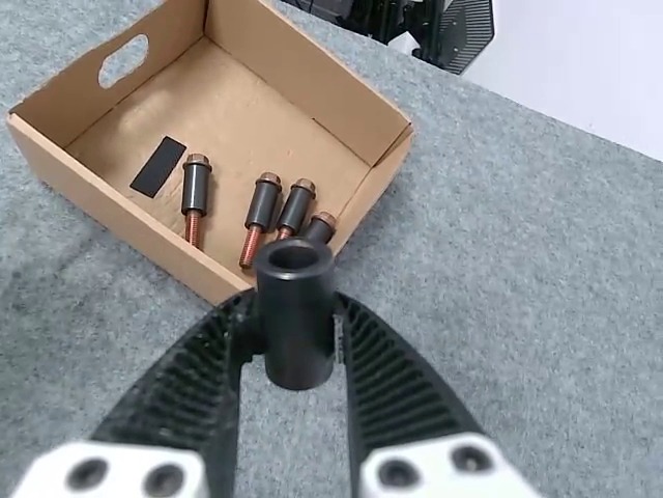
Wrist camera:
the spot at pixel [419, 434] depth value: 87 millimetres
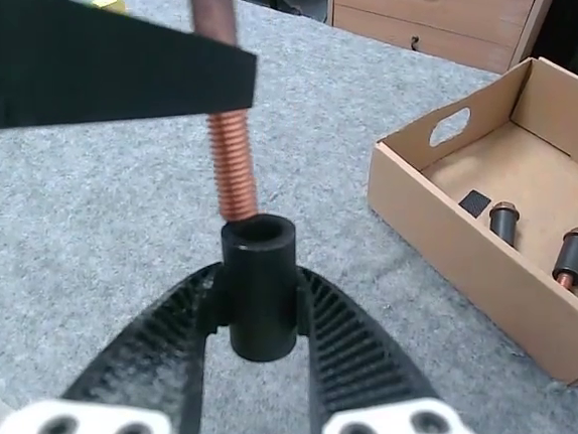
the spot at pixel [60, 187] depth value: 425 millimetres
